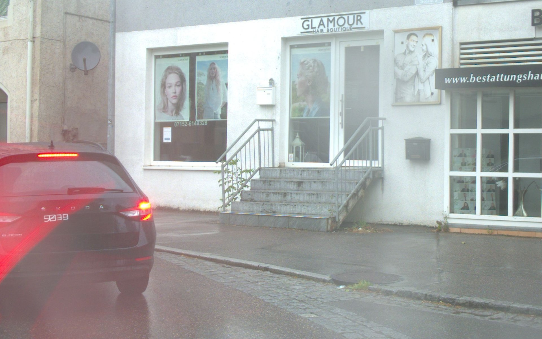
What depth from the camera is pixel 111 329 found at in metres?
8.16

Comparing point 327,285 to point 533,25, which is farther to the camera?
point 533,25

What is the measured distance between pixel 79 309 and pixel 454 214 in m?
8.52

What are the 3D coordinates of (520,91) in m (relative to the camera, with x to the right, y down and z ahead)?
(3.83, -1.13, 14.71)

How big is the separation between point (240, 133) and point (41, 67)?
6.05m

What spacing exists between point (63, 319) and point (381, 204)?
9.10 meters

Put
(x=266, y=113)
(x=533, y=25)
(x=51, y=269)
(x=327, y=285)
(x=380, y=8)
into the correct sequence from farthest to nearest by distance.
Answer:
(x=266, y=113) > (x=380, y=8) > (x=533, y=25) > (x=327, y=285) > (x=51, y=269)

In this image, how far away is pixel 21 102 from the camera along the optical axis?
22340 millimetres

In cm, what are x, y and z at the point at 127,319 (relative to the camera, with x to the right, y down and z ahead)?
(-122, 131, 831)

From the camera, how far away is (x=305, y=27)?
17467 mm

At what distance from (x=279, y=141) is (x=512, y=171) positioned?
14.0 ft

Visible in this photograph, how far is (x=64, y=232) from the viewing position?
26.7ft

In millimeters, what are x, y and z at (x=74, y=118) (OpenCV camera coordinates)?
(-4522, -1092, 22500)

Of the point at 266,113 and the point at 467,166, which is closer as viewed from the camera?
the point at 467,166

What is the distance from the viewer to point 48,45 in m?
21.8

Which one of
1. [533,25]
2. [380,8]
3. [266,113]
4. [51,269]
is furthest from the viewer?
[266,113]

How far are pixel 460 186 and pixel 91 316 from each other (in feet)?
28.0

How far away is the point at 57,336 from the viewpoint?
8.04 meters

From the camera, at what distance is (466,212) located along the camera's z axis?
15.4m

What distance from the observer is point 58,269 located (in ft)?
26.6

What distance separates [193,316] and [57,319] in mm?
1135

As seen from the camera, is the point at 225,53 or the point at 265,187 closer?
the point at 265,187

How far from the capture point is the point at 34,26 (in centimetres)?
2210
